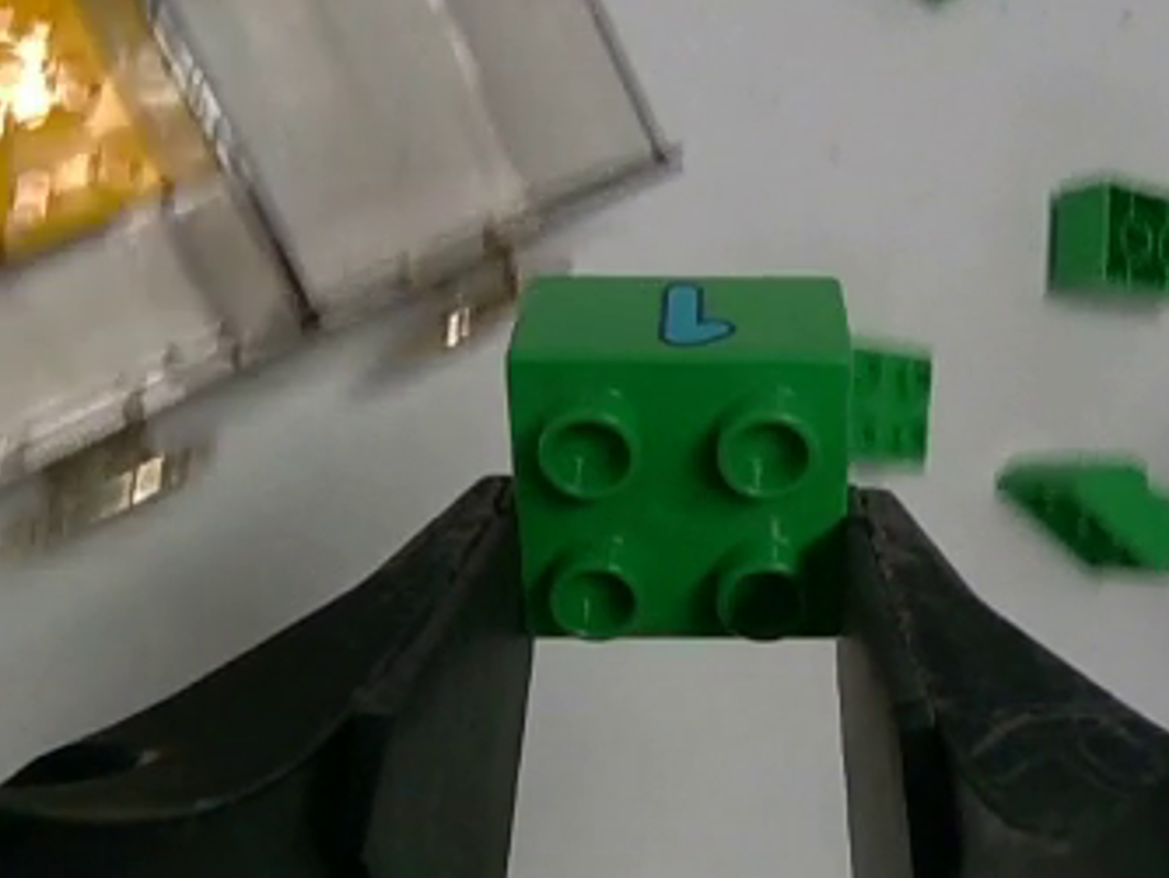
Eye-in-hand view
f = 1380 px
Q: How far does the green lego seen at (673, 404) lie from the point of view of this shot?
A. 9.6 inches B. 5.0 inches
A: B. 5.0 inches
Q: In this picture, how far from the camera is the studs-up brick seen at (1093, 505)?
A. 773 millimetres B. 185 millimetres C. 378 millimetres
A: C. 378 millimetres
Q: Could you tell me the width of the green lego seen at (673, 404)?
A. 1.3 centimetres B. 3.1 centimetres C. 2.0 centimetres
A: B. 3.1 centimetres
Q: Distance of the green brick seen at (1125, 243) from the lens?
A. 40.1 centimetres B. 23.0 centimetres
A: A. 40.1 centimetres
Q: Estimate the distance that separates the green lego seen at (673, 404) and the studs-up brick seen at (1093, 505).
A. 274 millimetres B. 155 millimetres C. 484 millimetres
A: A. 274 millimetres
